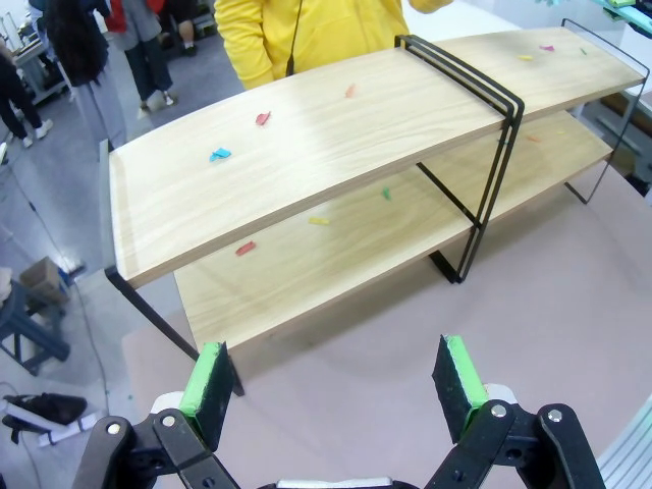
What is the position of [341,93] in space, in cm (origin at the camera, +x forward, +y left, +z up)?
(37.9, -1.7, 17.1)

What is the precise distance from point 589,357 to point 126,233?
692mm

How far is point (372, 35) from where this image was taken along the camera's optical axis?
72.6 centimetres

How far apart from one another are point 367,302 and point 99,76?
237.2 centimetres

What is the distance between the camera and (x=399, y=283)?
62.8 centimetres

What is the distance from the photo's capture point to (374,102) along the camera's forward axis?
1.196 feet

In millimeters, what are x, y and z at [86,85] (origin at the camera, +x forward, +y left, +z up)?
(1904, 1582, 1088)

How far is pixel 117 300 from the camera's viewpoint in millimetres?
1693

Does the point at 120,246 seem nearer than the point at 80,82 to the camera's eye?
Yes

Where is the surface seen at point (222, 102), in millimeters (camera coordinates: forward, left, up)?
(388, 118, 168)

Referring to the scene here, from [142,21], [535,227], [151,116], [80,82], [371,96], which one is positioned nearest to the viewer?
[371,96]

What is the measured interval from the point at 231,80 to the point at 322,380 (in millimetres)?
3051

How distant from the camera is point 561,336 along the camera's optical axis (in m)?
0.534

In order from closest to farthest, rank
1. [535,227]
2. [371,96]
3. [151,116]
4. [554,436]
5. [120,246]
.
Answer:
[554,436]
[120,246]
[371,96]
[535,227]
[151,116]

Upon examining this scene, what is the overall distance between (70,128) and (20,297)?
2387mm

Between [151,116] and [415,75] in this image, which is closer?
[415,75]

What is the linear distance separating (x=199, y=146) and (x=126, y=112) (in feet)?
10.716

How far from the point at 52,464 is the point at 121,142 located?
2218mm

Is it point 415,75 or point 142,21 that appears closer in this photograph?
point 415,75

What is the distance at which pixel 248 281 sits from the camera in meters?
0.468

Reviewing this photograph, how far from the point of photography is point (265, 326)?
1.409 ft

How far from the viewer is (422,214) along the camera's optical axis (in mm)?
506

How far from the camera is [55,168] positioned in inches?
100.90
